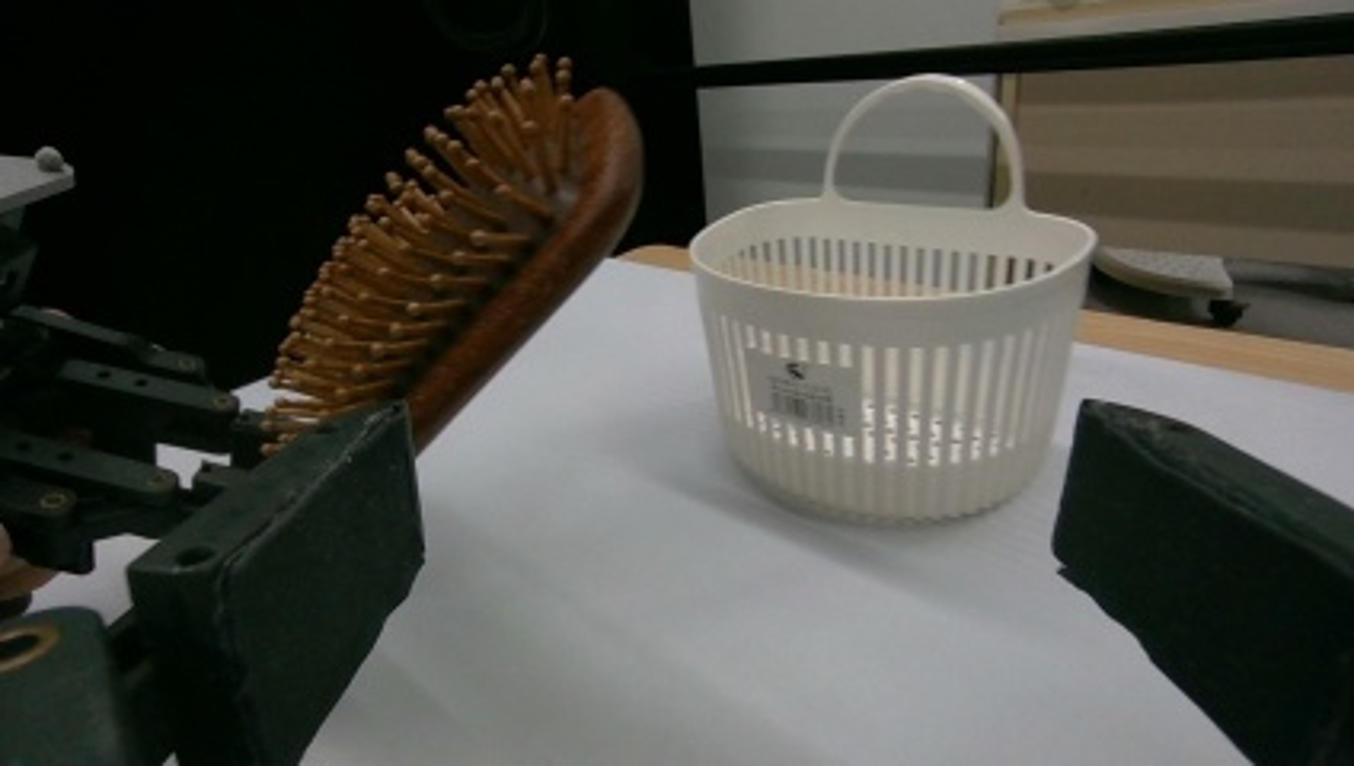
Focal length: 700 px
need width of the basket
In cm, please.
Something like 16.3 cm.
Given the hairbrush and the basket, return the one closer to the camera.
That's the hairbrush.
